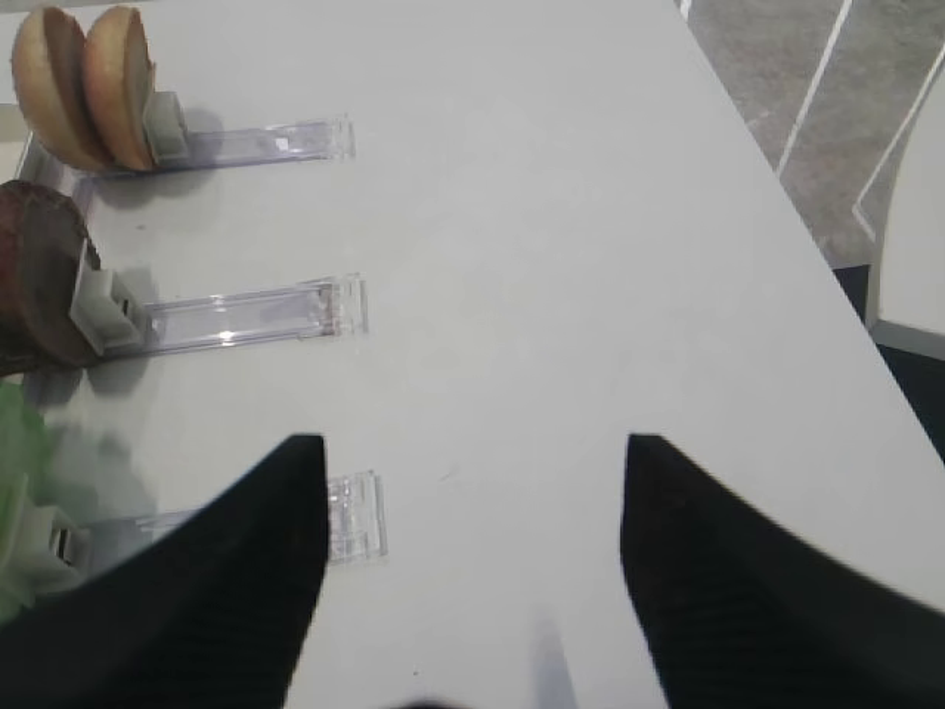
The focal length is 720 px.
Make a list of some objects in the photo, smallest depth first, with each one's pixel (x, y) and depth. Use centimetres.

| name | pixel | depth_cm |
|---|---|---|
| clear plastic rail | [356, 511] | 33.3 |
| white plastic block | [104, 309] | 35.9 |
| tan bread bun | [47, 49] | 38.0 |
| tan bread bun | [117, 65] | 40.2 |
| clear plastic rail | [332, 306] | 40.6 |
| white plastic block | [166, 130] | 46.3 |
| clear plastic rail | [173, 146] | 47.1 |

